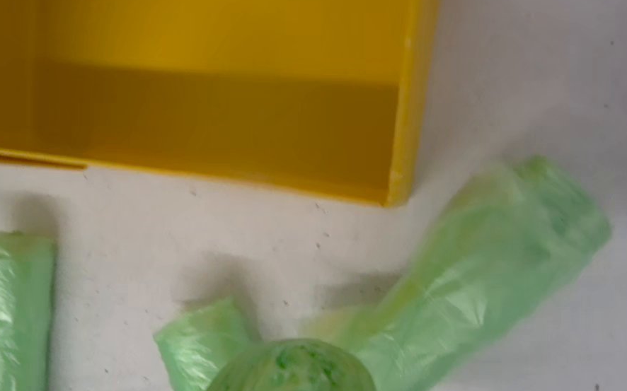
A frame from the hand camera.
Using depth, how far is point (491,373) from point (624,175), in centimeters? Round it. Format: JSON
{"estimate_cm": 8}
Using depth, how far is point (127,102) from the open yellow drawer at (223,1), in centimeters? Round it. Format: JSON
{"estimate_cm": 6}
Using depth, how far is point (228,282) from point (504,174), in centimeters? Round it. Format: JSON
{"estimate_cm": 13}
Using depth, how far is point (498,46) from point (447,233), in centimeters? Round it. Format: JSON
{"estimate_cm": 7}
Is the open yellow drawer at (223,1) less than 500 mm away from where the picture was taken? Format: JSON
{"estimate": true}
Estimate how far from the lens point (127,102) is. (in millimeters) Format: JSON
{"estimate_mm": 237}
